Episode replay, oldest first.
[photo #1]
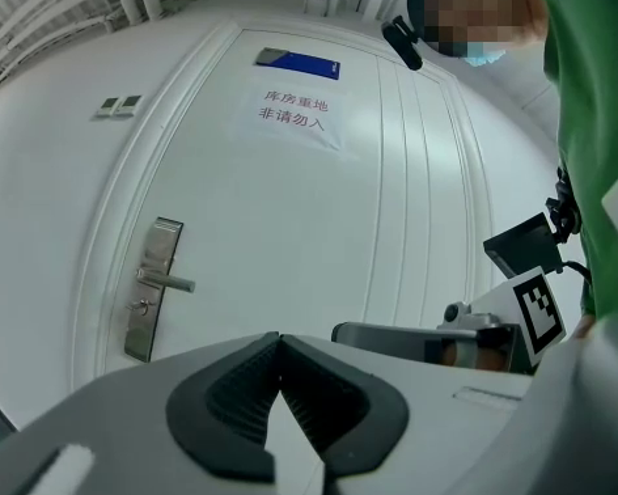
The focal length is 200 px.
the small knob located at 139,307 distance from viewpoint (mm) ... 319
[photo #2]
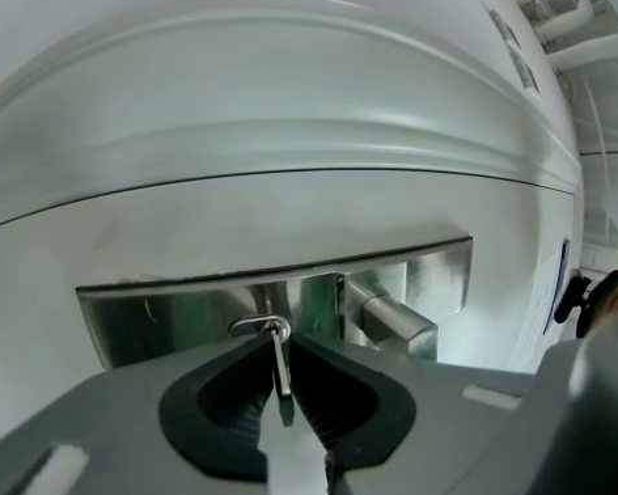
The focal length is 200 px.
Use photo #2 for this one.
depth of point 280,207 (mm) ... 141
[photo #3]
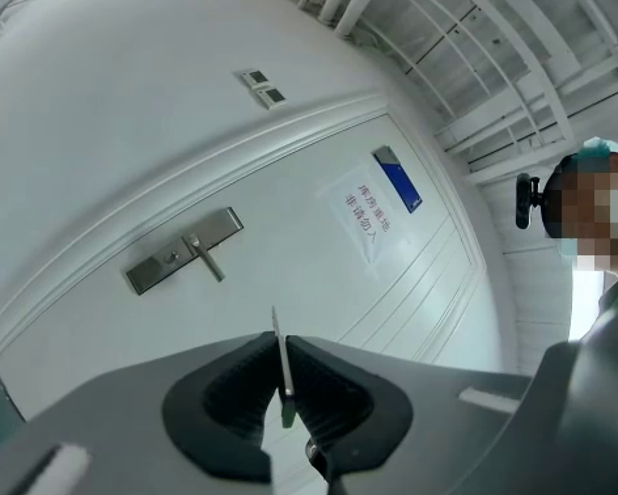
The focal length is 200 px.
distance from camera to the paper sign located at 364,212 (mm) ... 620
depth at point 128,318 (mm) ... 343
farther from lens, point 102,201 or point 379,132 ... point 379,132
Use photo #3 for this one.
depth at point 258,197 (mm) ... 499
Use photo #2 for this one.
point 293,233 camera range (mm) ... 149
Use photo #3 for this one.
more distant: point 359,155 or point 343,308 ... point 359,155
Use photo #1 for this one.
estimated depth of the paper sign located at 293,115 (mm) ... 450
